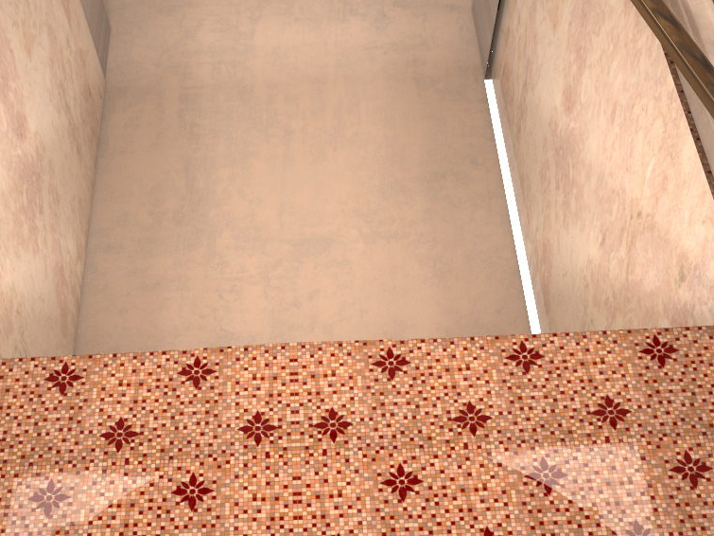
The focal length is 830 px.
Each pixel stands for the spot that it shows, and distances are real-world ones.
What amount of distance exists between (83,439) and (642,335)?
2.39 metres

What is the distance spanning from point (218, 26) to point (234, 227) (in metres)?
2.78

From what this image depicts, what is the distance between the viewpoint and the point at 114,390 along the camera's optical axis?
135 inches

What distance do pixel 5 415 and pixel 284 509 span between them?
1248mm

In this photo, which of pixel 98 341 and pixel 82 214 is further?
pixel 82 214

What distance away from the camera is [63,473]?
126 inches

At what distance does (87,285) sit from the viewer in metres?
7.39

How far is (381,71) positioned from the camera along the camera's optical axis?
9.02 meters

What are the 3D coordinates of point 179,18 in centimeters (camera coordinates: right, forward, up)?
(-195, 950, 269)

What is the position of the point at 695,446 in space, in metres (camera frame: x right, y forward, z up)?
(1.35, 3.32, -0.71)

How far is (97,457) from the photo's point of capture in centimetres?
325

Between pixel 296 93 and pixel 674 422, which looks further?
pixel 296 93

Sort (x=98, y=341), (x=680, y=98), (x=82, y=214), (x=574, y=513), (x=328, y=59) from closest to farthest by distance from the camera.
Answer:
(x=574, y=513)
(x=680, y=98)
(x=98, y=341)
(x=82, y=214)
(x=328, y=59)

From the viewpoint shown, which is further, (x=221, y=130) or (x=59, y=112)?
(x=221, y=130)

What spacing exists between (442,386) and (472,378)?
0.13 meters

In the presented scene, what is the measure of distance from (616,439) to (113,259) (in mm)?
5388

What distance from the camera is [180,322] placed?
717cm

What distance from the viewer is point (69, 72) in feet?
24.8

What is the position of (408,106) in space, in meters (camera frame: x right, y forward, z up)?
(0.50, 8.72, 1.59)

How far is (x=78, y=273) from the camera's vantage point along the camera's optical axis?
23.9ft

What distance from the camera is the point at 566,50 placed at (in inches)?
251

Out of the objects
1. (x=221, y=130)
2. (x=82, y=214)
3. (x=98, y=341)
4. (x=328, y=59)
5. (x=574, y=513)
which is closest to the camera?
(x=574, y=513)

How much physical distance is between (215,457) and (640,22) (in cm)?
347
